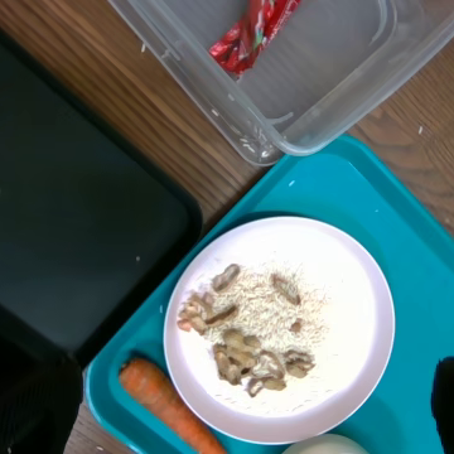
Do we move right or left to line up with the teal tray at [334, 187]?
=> right
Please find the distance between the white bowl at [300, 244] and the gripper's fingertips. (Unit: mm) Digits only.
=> 242
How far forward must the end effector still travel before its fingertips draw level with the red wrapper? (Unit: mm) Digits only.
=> 257
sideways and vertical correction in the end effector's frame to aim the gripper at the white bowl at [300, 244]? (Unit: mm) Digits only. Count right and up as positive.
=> (34, -86)
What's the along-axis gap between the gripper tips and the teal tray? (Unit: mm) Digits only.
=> 249
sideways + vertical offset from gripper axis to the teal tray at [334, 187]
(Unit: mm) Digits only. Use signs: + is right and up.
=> (63, -47)
